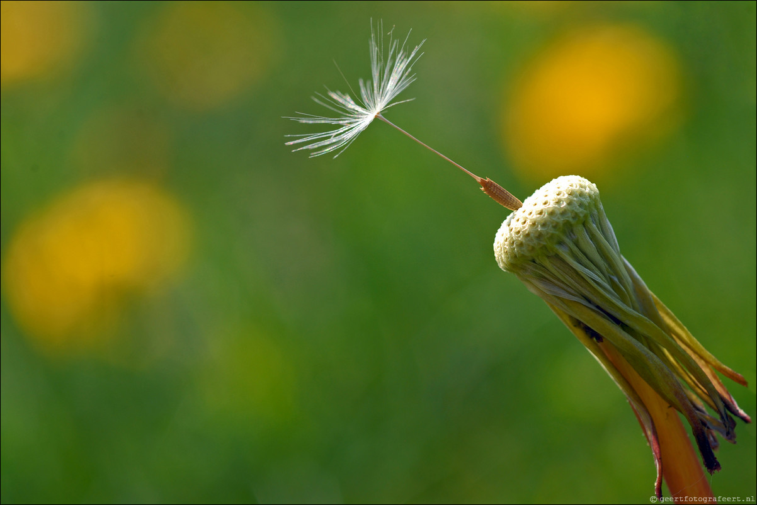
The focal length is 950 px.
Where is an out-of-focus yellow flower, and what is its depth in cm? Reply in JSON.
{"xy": [591, 101], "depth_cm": 17.0}
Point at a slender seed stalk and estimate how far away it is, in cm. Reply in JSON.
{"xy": [484, 183], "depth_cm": 6.2}
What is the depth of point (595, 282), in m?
0.063
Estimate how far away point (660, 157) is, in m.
0.163
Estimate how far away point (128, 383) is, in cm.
16.5
